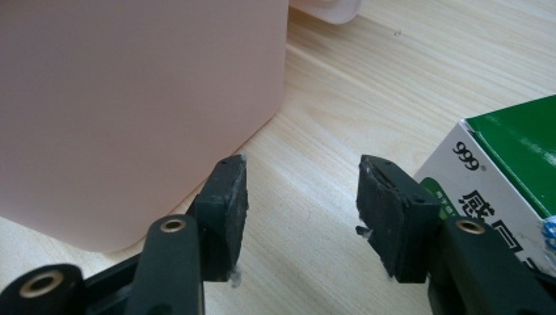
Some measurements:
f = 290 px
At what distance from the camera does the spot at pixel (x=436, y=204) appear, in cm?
~6.8 centimetres
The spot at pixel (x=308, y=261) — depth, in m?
~0.144 metres
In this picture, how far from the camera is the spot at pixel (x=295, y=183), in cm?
~16.9 centimetres
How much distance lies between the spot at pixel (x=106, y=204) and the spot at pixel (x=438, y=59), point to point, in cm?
~25.1 centimetres
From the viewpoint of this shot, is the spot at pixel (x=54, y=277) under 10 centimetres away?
yes
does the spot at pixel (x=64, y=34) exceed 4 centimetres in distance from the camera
yes
